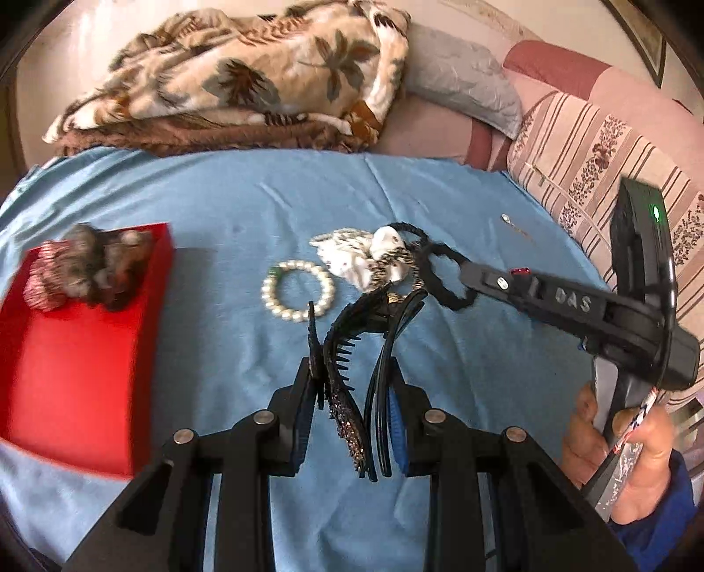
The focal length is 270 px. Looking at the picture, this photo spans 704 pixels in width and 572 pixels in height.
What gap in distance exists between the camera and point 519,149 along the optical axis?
535 millimetres

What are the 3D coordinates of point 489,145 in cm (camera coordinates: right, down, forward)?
(38.5, -41.2, 59.4)

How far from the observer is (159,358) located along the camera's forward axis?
17.1 centimetres

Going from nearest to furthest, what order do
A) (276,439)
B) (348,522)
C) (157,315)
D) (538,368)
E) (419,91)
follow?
(276,439)
(348,522)
(157,315)
(538,368)
(419,91)

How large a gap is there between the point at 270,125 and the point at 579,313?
531 millimetres

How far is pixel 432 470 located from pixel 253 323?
0.185 meters

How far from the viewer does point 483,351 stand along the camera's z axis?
0.239 meters

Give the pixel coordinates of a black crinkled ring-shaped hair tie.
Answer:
(444, 276)

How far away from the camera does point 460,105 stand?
478 mm

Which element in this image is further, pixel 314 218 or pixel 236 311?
pixel 314 218

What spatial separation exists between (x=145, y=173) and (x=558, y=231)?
854 mm

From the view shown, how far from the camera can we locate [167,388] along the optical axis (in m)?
0.158

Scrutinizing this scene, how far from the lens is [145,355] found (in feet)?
0.492

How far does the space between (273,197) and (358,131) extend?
0.909 feet

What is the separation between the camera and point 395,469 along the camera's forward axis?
0.507 ft

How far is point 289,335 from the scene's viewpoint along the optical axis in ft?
0.700

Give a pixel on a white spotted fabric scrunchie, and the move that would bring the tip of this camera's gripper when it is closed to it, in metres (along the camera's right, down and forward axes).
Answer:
[365, 259], offset (0.014, -0.066, 0.112)

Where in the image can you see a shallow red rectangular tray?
(66, 352)

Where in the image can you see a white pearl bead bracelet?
[297,297]

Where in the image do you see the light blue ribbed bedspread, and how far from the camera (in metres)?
[220, 211], 0.299 metres

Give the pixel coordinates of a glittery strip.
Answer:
(350,431)

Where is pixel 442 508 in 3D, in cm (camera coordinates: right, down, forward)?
(2.1, 4.8, 4.3)
